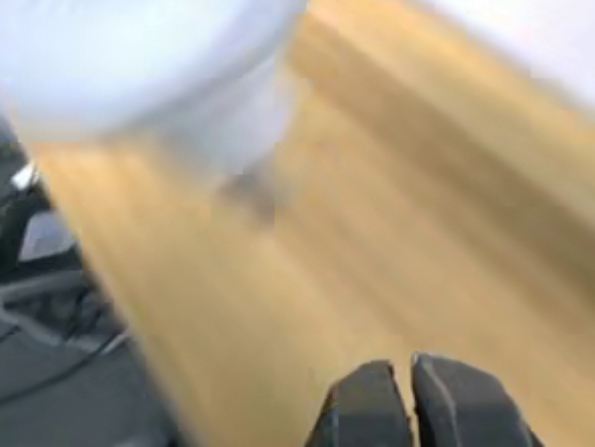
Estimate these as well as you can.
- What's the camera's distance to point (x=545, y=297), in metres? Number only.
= 0.381
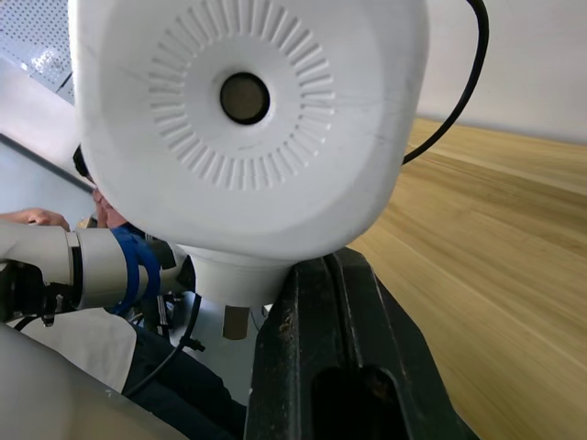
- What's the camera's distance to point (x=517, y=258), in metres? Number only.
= 0.347
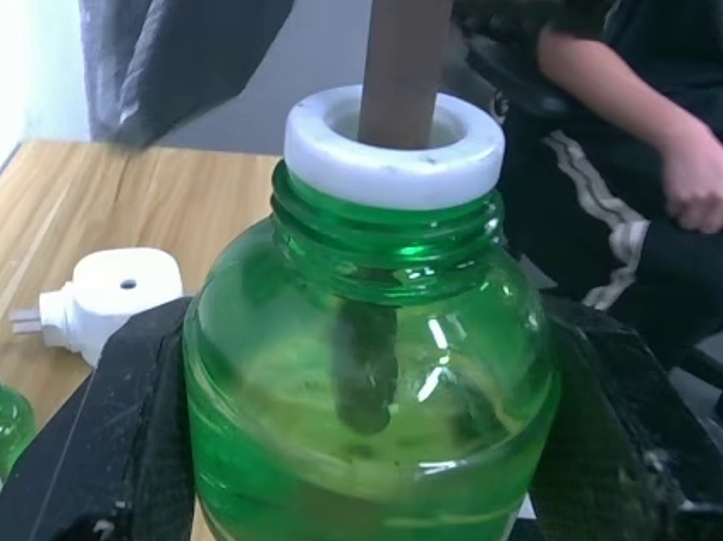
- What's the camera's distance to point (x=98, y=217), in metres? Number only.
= 0.437
